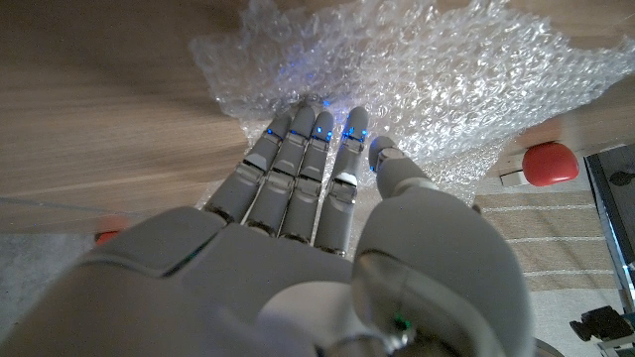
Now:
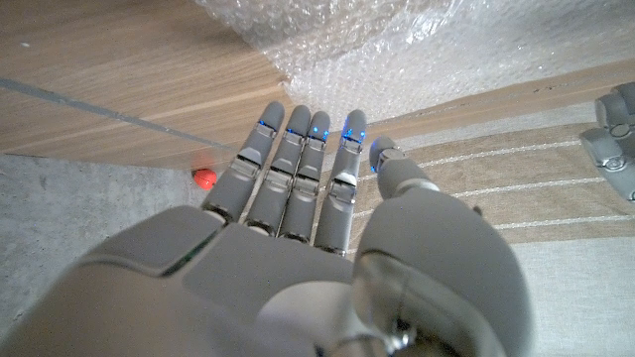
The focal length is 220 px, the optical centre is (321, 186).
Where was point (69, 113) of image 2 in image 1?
out of view
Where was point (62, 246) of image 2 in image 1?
out of view
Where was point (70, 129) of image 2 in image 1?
out of view
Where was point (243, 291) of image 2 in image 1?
moved
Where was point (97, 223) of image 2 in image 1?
out of view
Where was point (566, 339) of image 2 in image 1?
out of view
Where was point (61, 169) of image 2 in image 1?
out of view
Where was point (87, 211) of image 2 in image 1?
out of view
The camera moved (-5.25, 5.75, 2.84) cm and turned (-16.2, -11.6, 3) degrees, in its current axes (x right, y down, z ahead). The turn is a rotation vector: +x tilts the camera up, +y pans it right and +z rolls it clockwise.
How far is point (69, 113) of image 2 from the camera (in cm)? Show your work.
Same point in image 1: out of view, so can't triangulate
Estimated depth ≈ 23.5 cm
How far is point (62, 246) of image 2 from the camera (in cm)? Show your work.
Same point in image 1: out of view, so can't triangulate
Estimated depth ≈ 34.7 cm
